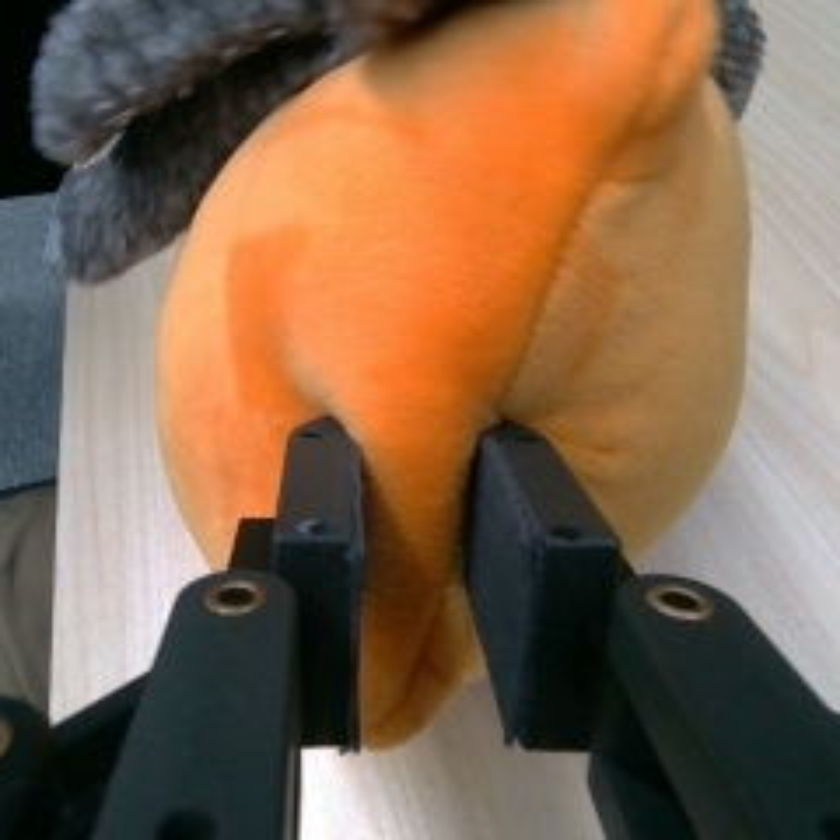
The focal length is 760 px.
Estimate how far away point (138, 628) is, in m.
0.212
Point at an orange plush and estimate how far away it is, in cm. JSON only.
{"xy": [463, 267], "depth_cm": 10.7}
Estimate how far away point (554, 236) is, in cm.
10.5
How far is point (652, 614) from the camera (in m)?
0.067
